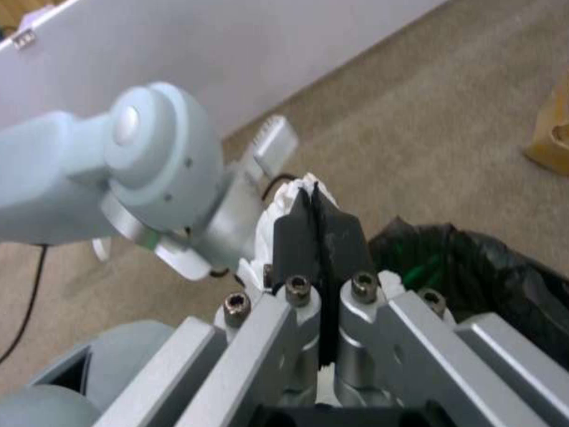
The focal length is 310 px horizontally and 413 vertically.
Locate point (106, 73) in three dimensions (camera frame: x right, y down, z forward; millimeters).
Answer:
(-419, -248, 713)

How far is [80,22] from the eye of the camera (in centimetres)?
64.4

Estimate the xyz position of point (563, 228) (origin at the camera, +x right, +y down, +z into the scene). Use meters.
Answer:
(0.491, 0.020, 0.534)

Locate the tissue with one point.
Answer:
(283,204)

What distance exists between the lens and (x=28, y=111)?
27.81 inches

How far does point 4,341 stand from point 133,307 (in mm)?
428

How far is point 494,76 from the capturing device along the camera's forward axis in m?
0.728

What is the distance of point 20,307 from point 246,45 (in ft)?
2.860

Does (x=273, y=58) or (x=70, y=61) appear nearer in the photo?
(x=70, y=61)

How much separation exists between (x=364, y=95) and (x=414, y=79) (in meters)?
0.131

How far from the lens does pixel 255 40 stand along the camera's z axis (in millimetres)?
770

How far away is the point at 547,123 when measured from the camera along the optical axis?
0.612 metres

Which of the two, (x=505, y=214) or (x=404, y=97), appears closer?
(x=505, y=214)

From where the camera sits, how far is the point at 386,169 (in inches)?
27.76

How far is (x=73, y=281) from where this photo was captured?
871 mm

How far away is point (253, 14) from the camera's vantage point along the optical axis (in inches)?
28.96

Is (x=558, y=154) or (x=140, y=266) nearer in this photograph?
(x=558, y=154)

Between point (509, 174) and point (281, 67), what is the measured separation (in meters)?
0.564
